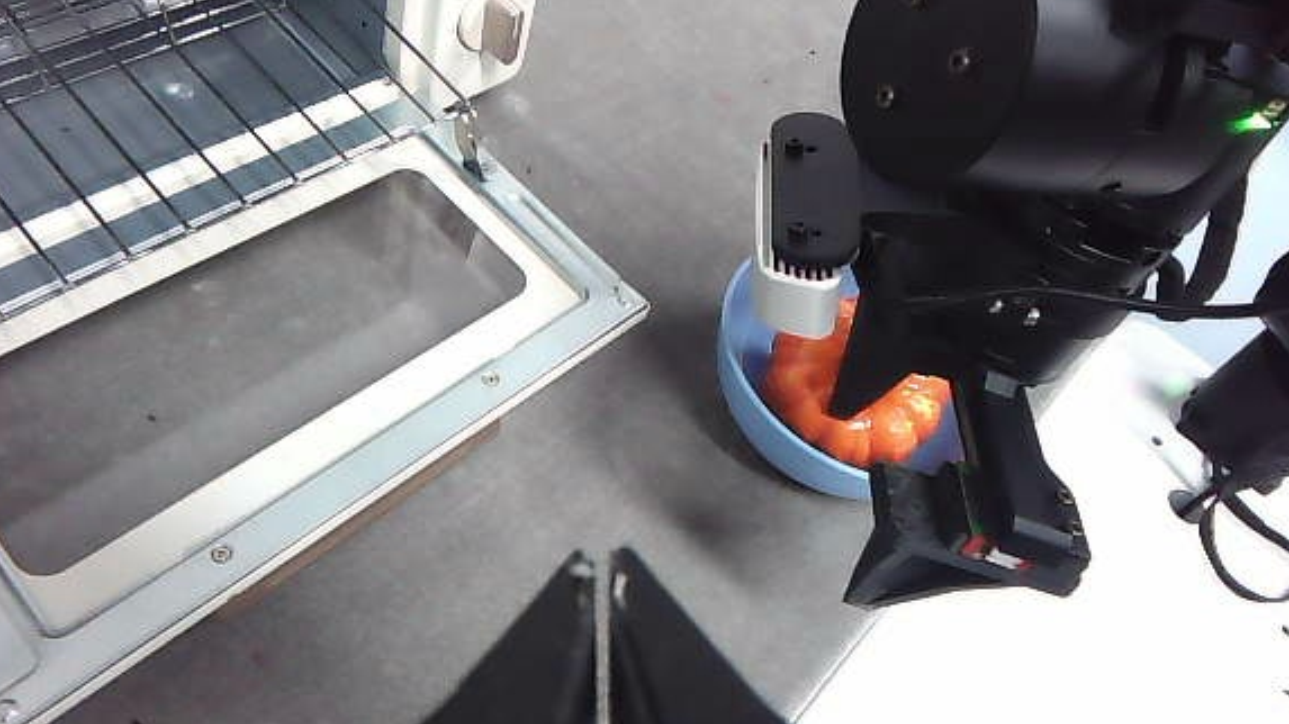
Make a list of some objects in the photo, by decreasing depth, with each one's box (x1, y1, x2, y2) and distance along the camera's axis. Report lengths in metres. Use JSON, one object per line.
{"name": "blue bowl", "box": [718, 261, 963, 499], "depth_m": 0.479}
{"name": "orange tomato", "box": [763, 299, 949, 468], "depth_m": 0.448}

